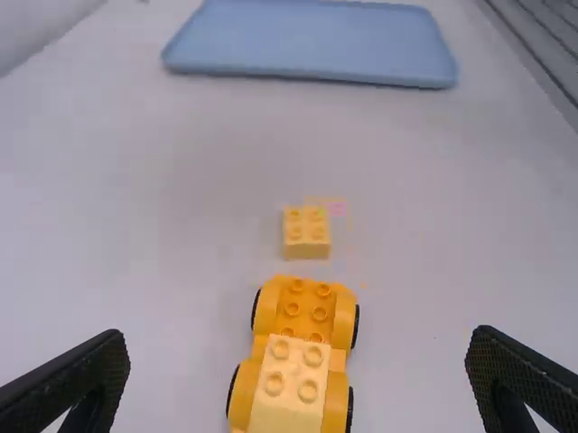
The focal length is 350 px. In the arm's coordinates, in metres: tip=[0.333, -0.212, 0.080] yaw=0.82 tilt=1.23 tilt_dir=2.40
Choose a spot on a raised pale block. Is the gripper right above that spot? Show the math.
Raised pale block: at (292, 383)
Going straight down, the gripper lands at: (304, 427)
Error right in the image ≈ -0.005 m
Error up in the image ≈ 0.017 m
Image right, in the arm's axes = (cos(yaw), sin(yaw)) = (cos(0.82), sin(0.82)) = (0.682, 0.731)
Image up, in the arm's axes = (-sin(yaw), cos(yaw)) = (-0.731, 0.682)
Move = error right × image right + error up × image up = -0.005 × (0.682, 0.731) + 0.017 × (-0.731, 0.682) = (-0.016, 0.008) m
New position = tip + move = (0.333, -0.212) + (-0.016, 0.008) = (0.317, -0.204) m
Distance to move = √((-0.016)² + 0.008²) = 0.018 m
Lined up (within 0.02 m)? 0.018 < 0.02, so yes
